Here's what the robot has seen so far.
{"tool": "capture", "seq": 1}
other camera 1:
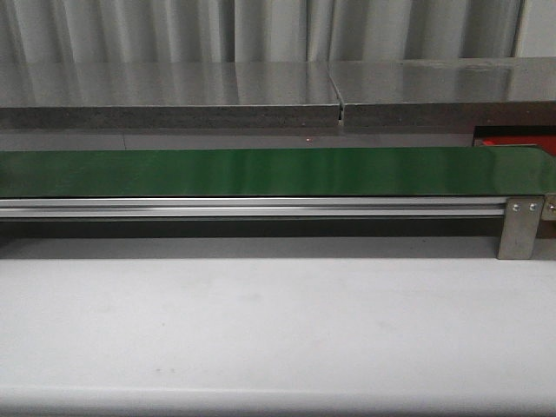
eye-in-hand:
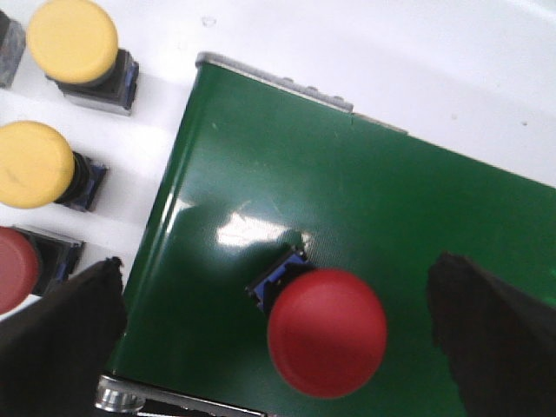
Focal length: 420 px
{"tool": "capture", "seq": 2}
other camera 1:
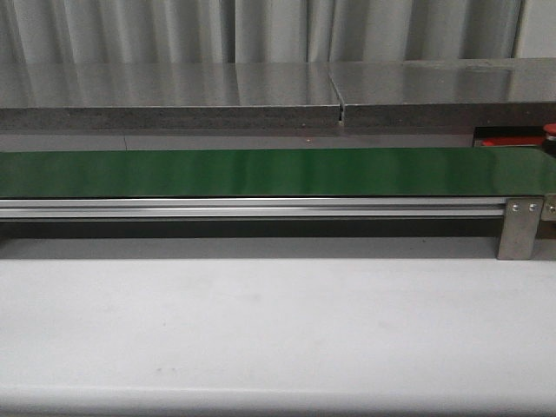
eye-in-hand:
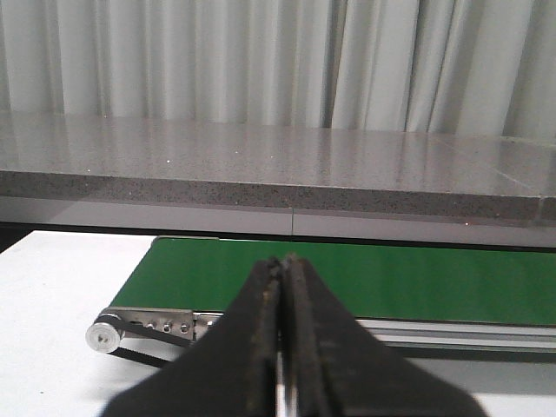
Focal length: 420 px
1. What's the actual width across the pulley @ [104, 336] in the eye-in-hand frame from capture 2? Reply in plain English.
The pulley @ [104, 336] in the eye-in-hand frame from capture 2 has a width of 2.8 centimeters.
